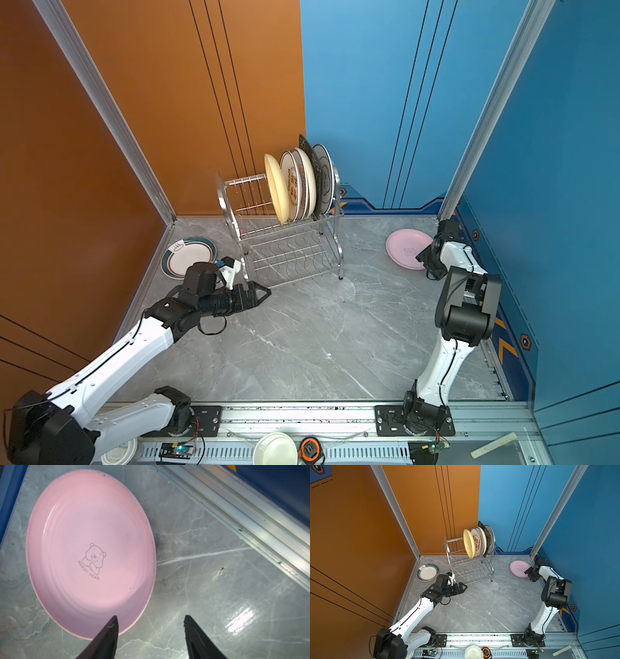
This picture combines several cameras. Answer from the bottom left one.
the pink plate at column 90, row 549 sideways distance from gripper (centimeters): left: 9
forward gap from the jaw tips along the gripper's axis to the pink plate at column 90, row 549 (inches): 4
